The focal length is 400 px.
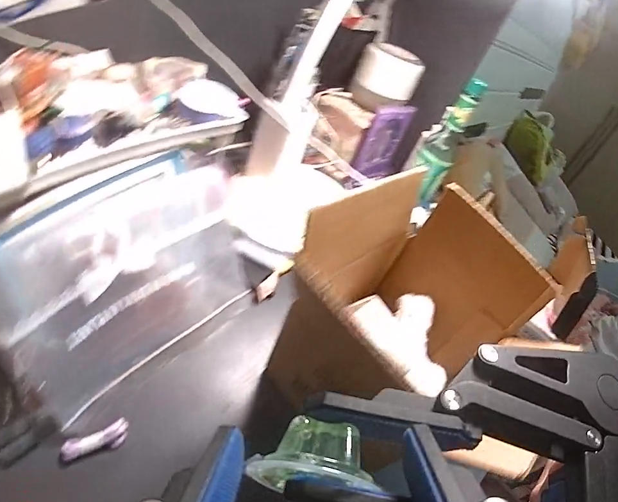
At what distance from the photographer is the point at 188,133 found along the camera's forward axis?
317 millimetres

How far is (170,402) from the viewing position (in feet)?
1.006

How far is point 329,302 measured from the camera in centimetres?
20.1

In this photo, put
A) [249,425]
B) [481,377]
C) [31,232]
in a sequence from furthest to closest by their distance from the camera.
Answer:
1. [249,425]
2. [31,232]
3. [481,377]

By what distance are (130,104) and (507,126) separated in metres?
1.407

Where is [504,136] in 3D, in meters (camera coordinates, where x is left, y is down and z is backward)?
(-0.770, -0.494, -1.403)

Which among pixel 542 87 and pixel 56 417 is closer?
pixel 56 417

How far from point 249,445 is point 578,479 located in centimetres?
26.7

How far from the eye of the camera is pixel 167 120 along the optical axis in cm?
31.6

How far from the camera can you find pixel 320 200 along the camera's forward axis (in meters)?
0.521

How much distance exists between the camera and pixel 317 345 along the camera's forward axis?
266 millimetres

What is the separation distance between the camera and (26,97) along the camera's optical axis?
0.230 metres

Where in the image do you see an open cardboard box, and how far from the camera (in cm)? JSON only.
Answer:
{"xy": [452, 276], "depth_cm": 34.8}

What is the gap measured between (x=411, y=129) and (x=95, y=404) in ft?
1.913

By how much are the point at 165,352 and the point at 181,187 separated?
0.145m

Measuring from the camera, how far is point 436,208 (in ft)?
1.117

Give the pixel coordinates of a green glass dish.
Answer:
(318, 456)

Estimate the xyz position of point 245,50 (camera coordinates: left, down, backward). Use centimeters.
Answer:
(9.0, -28.9, -50.1)

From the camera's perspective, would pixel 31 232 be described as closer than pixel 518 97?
Yes
